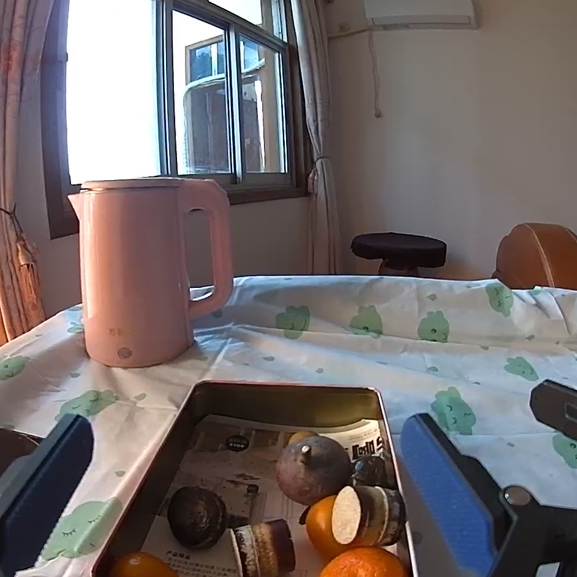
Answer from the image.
Prompt: Which of the wrinkled dark fruit near <315, 464> or the dark stool is the shorter distance from the camera?
Response: wrinkled dark fruit

Prompt: Looking at the pink kettle, how wide is it, in m? Roughly is fine. Number only.
Response: 0.18

Prompt: What depth would a depth sensor at the camera report for the pink kettle, in m? Roughly is fine. Number only.
Response: 0.41

Prompt: Distance of the dark stool near <403, 254> relative to the pink kettle near <138, 307>, in m? Roughly is fine. Number only.
Response: 1.87

